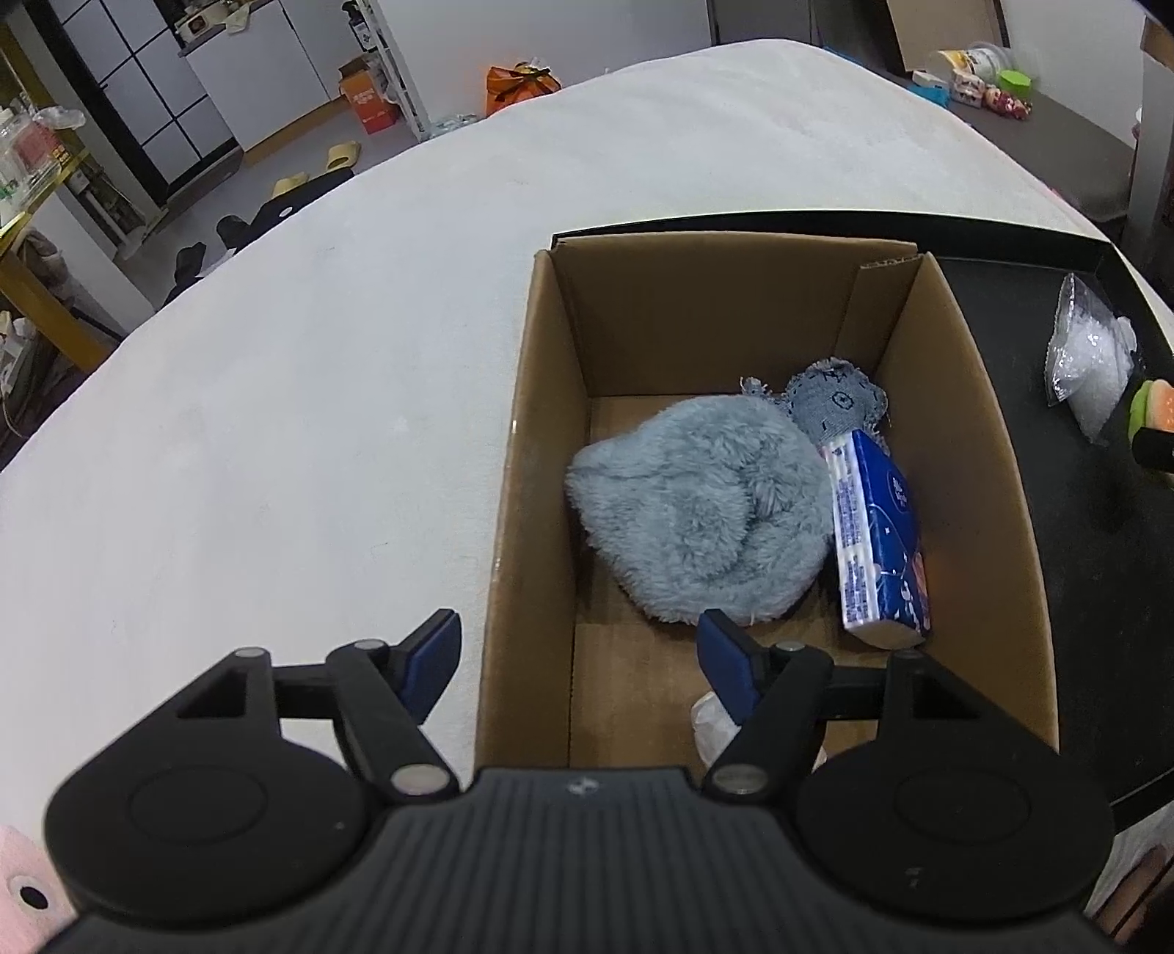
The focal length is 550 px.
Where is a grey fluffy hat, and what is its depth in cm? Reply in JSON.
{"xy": [698, 514], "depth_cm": 16.3}
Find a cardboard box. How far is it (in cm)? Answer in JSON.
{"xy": [529, 456], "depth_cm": 15.9}
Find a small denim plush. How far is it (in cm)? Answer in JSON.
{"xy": [833, 397], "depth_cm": 21.3}
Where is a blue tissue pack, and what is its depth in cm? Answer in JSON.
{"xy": [877, 536], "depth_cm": 15.7}
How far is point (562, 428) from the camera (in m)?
0.200
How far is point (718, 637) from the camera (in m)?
0.115
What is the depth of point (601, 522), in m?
0.180
